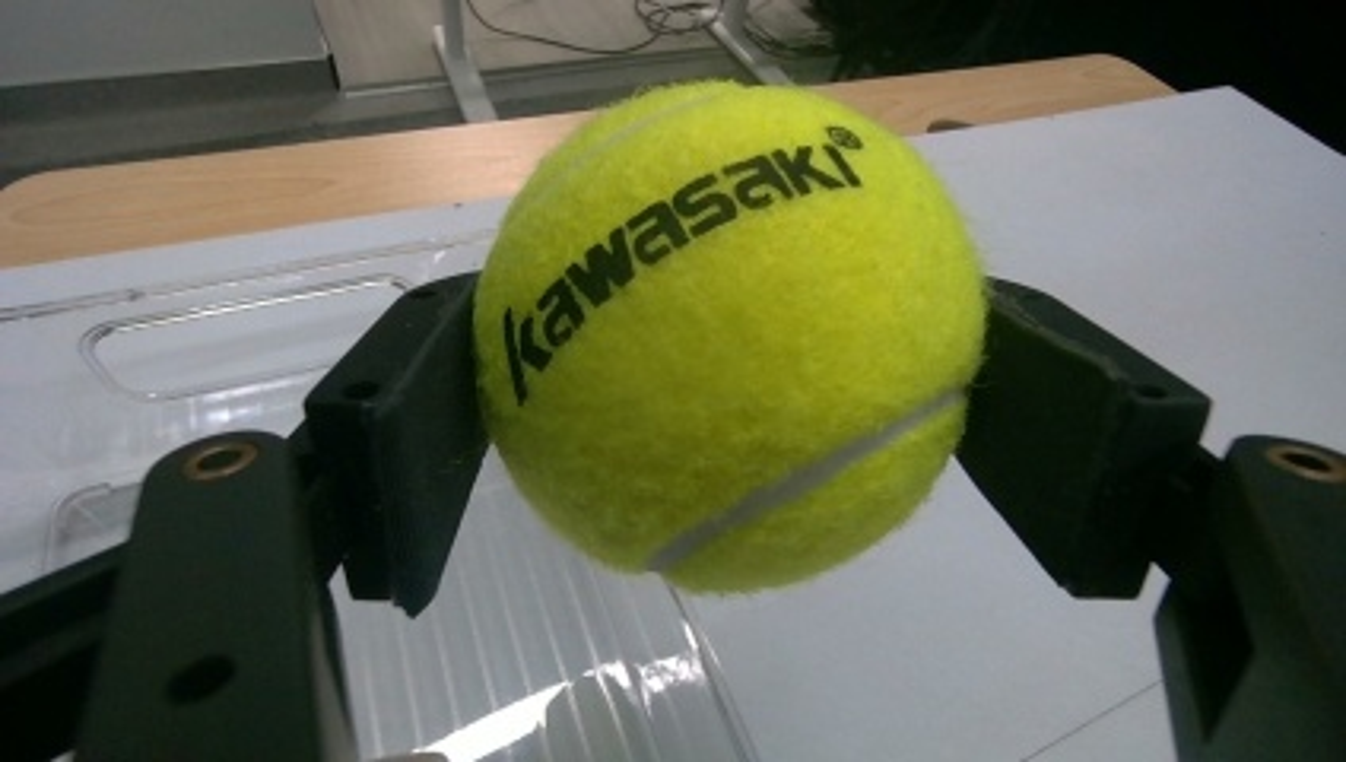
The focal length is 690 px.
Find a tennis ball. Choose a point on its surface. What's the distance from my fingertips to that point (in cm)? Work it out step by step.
Where the fingertips would meet: pixel (703, 351), depth ~ 10.8 cm
Tennis ball: pixel (731, 309), depth ~ 6.0 cm
Ahead = object depth - fingertip depth = 6.0 - 10.8 = -4.8 cm
Right of the fingertips ~ 0.0 cm
Down from the fingertips ~ -0.2 cm
Total distance = sqrt(ahead**2 + right**2 + down**2) = sqrt((-4.8)**2 + 0.0**2 + (-0.2)**2) = 4.8 cm
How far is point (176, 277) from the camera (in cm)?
28.2
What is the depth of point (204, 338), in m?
0.260
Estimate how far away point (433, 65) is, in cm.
169.6
